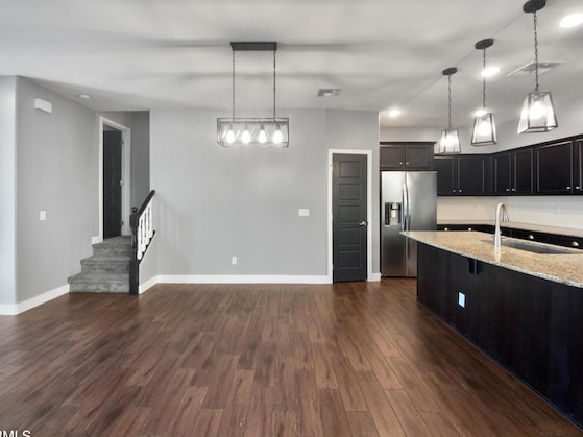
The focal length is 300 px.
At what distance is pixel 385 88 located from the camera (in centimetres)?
396

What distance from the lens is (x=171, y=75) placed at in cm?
345

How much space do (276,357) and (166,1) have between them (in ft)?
9.95

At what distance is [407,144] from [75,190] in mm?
5641

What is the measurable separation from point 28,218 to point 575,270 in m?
5.47

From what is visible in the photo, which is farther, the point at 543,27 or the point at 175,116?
the point at 175,116

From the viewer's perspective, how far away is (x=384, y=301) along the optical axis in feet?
13.6

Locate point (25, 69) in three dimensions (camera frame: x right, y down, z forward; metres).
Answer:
(-3.07, -1.72, 3.24)

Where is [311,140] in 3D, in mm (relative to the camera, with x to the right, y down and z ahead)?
(321, -1310, 4895)

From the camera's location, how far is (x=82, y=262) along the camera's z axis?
15.2ft

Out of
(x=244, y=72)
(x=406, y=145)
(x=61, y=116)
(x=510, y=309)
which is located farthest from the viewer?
(x=406, y=145)

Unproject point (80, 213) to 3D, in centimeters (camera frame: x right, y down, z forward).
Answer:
(-339, -9, 463)

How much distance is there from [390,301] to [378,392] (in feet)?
6.80

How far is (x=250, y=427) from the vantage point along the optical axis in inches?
73.5

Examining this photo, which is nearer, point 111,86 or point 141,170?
point 111,86

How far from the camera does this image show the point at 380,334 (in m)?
3.17

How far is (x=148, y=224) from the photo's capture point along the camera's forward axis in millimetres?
4736

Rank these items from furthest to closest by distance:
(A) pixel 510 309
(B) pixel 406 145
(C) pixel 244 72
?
(B) pixel 406 145 → (C) pixel 244 72 → (A) pixel 510 309

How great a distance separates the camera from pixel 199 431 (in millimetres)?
1823

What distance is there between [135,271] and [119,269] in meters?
0.50

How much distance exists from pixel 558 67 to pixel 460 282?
2.73m

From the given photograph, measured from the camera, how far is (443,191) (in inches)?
241

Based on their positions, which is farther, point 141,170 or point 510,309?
point 141,170
